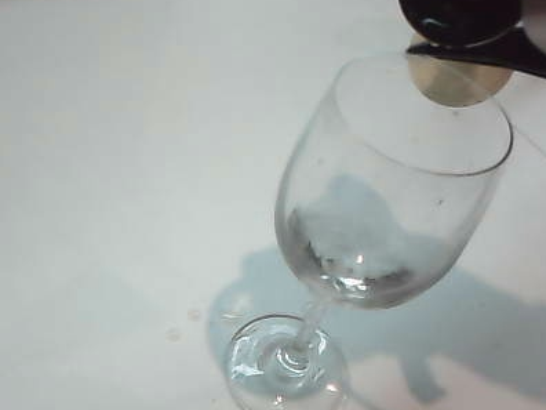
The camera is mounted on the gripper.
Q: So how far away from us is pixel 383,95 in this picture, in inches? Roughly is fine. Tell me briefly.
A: 10 inches from the camera.
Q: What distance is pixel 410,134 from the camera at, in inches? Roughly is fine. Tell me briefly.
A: Roughly 10 inches from the viewpoint.
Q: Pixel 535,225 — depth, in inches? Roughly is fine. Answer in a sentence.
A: Pixel 535,225 sits about 20 inches away.
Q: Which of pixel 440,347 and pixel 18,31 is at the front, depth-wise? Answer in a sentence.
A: Pretty sure it's pixel 440,347.
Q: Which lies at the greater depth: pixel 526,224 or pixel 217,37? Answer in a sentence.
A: Pixel 217,37 is further away.
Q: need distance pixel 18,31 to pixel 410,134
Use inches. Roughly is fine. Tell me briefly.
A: Close to 16 inches.
